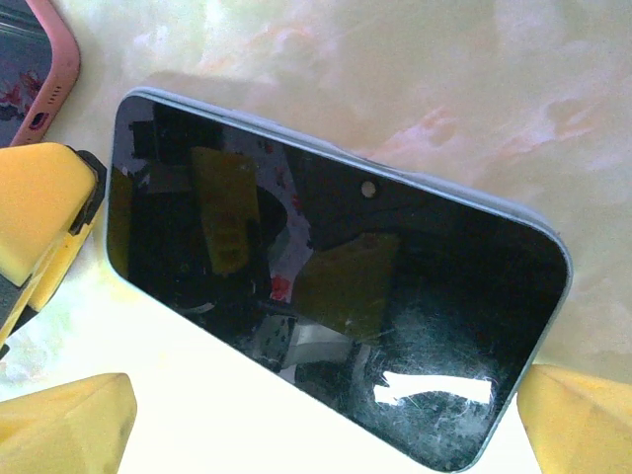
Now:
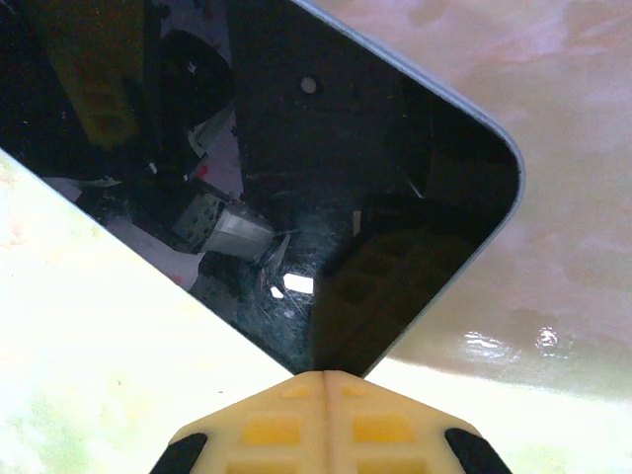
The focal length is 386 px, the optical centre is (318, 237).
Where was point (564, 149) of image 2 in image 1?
[586, 207]
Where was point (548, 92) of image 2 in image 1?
[555, 168]
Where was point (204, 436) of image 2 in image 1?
on the gripper
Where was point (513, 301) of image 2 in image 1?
[589, 345]
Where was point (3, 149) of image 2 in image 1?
[149, 296]
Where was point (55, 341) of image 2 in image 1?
[193, 450]
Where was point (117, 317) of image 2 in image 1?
[242, 420]
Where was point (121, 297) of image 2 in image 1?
[245, 401]
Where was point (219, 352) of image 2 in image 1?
[334, 438]
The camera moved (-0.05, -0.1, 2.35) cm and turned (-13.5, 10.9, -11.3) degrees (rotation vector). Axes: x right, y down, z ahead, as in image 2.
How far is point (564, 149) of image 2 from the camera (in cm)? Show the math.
Same point in image 1: (586, 207)
Lens distortion: small
Without the rotation = (586, 207) rotated by (13.5, -10.9, 11.3) degrees = (504, 164)
Disparity in x = 504 - 564 = -60 px
Pixels from centre = 504 - 318 = 186 px
Depth = (focal length * move right - pixels from centre * move ahead) / disparity = (386 * (-0.05) - 186 * 2.35) / (-60) = (-19.3 - 437.1) / (-60) = -456.4 / (-60) = 7.6 cm
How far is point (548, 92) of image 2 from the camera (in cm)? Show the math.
Same point in image 1: (555, 168)
Lens distortion: small
Without the rotation = (555, 168) rotated by (13.5, -10.9, 11.3) degrees = (490, 121)
Disparity in x = 490 - 548 = -58 px
Pixels from centre = 490 - 318 = 172 px
Depth = (focal length * move right - pixels from centre * move ahead) / disparity = (386 * (-0.05) - 172 * 2.35) / (-58) = (-19.3 - 404.2) / (-58) = -423.5 / (-58) = 7.3 cm
